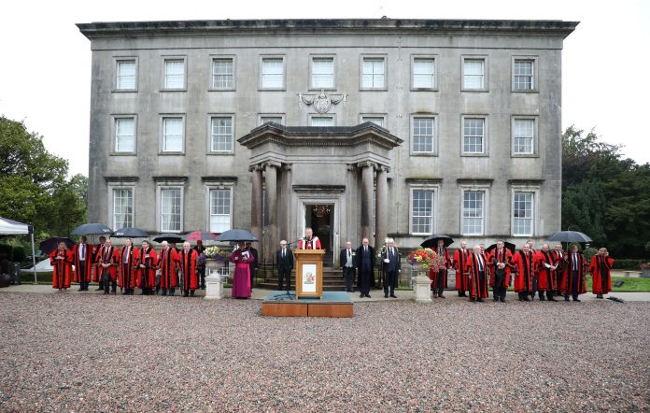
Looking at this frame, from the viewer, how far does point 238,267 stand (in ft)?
47.8

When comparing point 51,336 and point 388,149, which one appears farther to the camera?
point 388,149

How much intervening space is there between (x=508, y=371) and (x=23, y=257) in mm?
27905

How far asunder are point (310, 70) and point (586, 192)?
1209 inches

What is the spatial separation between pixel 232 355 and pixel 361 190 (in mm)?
11504

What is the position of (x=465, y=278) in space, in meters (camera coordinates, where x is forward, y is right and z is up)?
(15.44, 5.08, -2.62)

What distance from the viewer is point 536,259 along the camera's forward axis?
15.0m

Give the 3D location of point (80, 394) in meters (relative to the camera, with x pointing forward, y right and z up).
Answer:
(5.32, -3.04, -2.34)

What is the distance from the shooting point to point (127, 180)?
81.1 feet

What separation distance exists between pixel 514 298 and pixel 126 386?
13933 mm

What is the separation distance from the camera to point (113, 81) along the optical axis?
25.3m

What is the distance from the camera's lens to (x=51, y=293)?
15.3 metres

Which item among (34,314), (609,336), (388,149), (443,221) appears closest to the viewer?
(609,336)

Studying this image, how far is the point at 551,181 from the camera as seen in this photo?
24156 millimetres

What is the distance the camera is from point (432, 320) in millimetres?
10758

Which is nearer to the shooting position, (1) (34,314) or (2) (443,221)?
(1) (34,314)

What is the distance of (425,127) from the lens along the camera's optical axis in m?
24.4

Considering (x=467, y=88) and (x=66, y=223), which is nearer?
(x=467, y=88)

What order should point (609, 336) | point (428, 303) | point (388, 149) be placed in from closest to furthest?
point (609, 336) → point (428, 303) → point (388, 149)

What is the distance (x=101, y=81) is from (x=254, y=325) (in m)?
22.0

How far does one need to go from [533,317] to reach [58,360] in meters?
10.9

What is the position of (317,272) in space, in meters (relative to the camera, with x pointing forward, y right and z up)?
(11.59, -0.22, -1.79)

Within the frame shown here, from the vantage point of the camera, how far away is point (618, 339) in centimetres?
891
